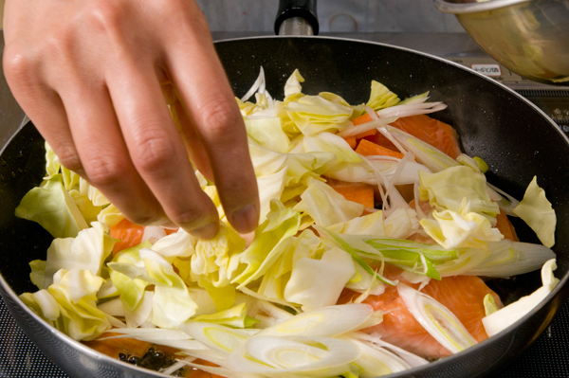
What distance is the salmon fillet located at (441, 292) from the camera at (cm)?
37 centimeters
